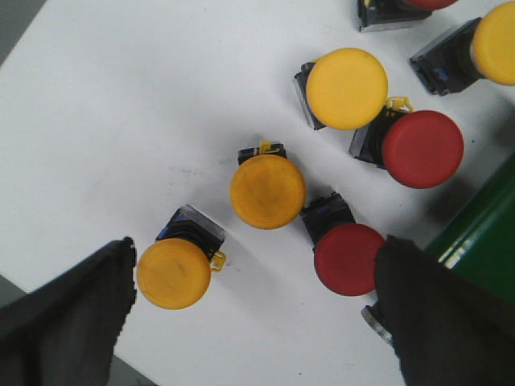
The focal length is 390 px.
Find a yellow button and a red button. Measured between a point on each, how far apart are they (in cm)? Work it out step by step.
Yellow button: pixel (348, 80), depth ≈ 18.6 cm
Red button: pixel (346, 252), depth ≈ 20.0 cm
Gap in the image plane ≈ 8.4 cm
Depth gap = 20.0 − 18.6 = 1.4 cm
Straight-line distance = √(gap in the image plane² + depth gap²) = √(8.4² + 1.4²) = 8.5 cm
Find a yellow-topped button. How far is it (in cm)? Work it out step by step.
Location: (174, 269)
Opposite edges: (148, 248), (199, 299)
Span in the image = √((199 − 148)² + (299 − 248)²) = 72 px
Real span ≈ 3.7 cm
Depth = focal length × real span ÷ span in the image = 390 × 3.7 ÷ 72 = 20.0 cm
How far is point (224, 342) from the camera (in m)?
0.29
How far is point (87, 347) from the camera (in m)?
0.09
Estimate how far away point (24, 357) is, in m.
0.06
